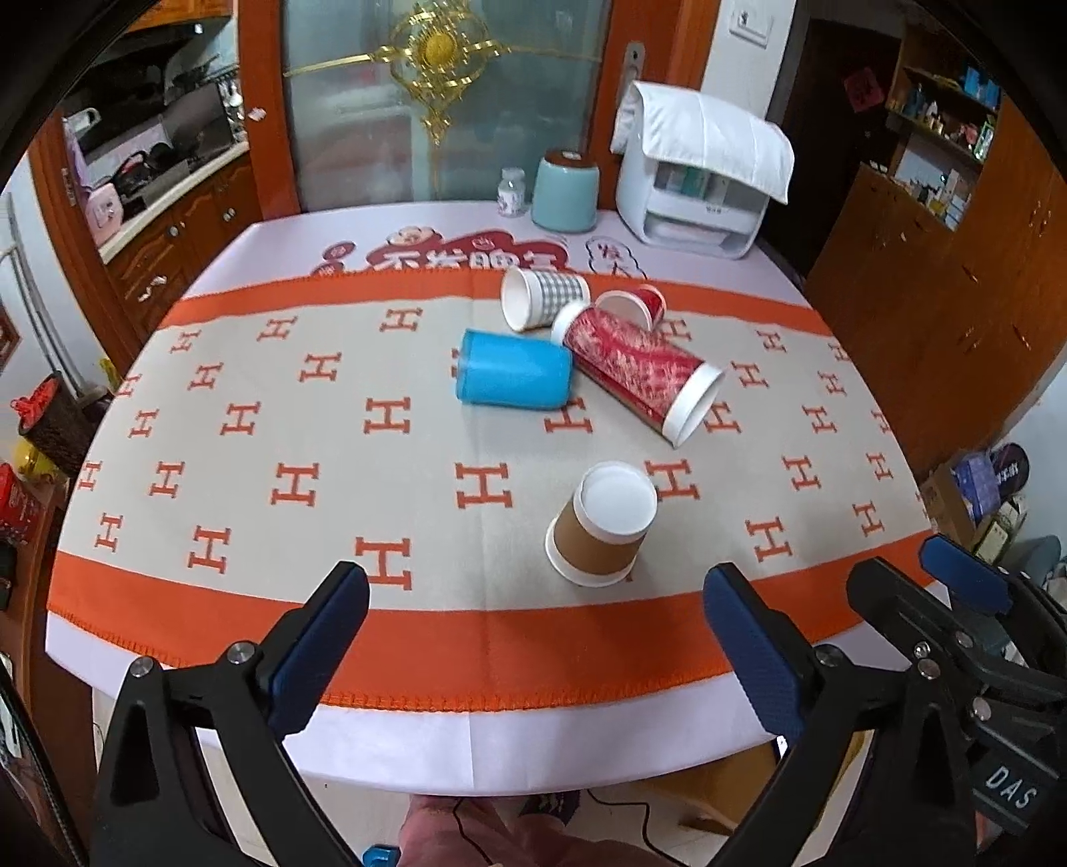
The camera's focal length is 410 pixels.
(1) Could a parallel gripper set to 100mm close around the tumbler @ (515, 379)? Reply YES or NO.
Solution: YES.
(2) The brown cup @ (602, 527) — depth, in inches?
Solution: 10.4in.
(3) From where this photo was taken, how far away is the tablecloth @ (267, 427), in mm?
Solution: 381mm.
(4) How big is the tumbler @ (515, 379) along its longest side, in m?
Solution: 0.110m.
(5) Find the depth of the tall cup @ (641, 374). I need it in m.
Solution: 0.381m.
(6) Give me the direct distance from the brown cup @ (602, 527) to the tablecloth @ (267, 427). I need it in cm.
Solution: 36.1cm.
